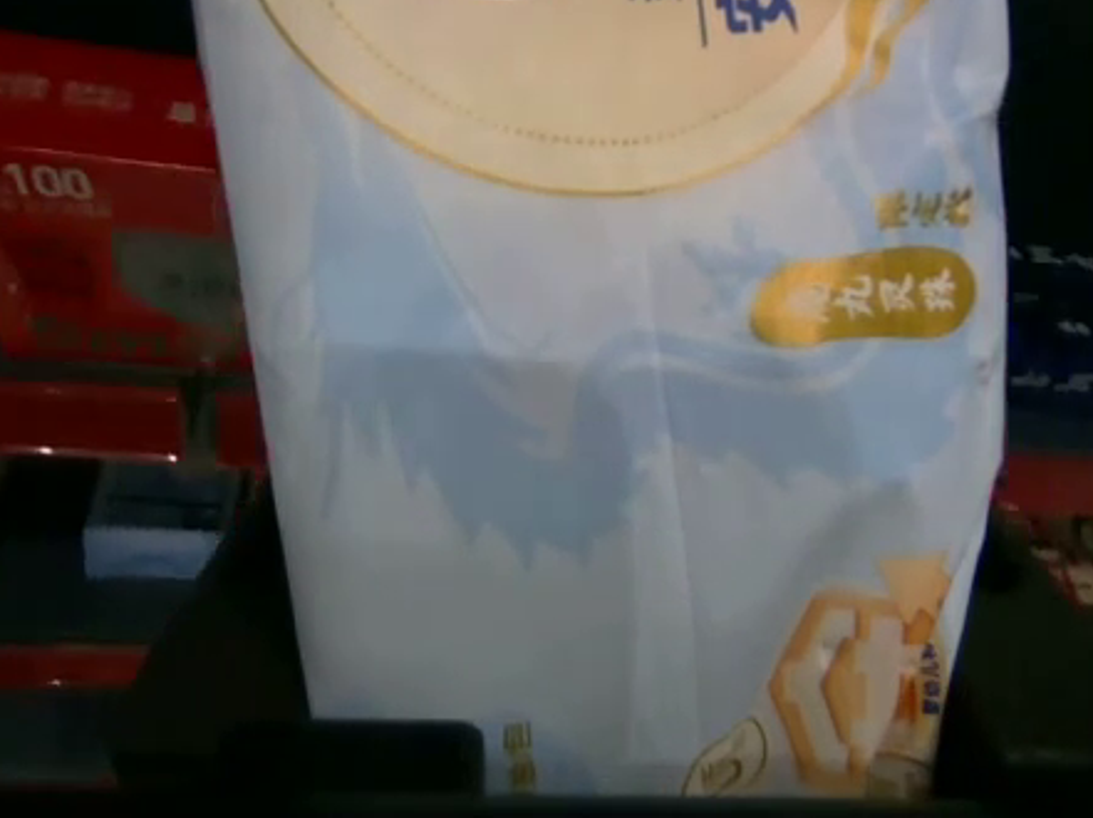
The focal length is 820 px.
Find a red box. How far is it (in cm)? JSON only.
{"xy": [63, 127], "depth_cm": 27.4}
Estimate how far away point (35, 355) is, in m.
0.34
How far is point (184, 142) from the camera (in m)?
0.28
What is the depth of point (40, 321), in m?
0.33
